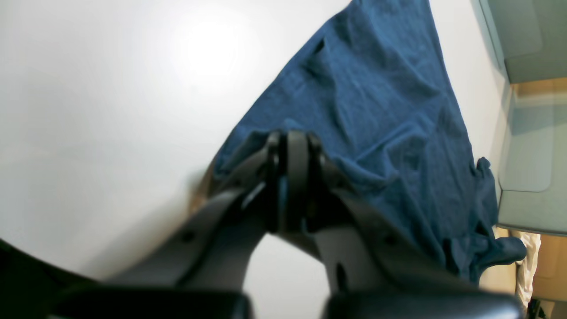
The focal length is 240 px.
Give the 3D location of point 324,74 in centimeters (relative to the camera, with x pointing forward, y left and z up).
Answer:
(21.6, -3.2, 7.9)

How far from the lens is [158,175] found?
145mm

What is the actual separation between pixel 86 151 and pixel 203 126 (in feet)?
0.21

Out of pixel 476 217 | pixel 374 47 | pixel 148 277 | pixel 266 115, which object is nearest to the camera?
pixel 148 277

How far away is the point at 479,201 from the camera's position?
0.42 meters

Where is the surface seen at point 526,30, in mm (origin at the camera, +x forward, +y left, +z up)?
(592, -600, 332)

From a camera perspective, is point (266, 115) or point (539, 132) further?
point (539, 132)

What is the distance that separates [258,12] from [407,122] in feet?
0.69

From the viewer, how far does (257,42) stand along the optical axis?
187 millimetres

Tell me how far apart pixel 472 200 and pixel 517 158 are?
417 mm

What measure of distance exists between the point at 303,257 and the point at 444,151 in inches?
11.19

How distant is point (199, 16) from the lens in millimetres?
162

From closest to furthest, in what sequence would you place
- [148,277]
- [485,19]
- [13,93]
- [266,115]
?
[148,277] < [13,93] < [266,115] < [485,19]

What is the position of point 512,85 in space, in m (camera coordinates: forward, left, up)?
(0.694, -0.657, 0.224)

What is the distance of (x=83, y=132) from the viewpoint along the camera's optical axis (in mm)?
125

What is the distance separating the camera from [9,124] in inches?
4.30

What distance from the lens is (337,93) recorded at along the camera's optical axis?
225 millimetres

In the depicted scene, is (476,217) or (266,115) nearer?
(266,115)

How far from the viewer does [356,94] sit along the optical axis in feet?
0.80

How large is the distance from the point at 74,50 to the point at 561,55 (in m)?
0.97

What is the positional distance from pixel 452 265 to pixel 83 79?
44.5 centimetres

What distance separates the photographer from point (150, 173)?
142mm

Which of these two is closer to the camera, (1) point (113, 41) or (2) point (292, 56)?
(1) point (113, 41)
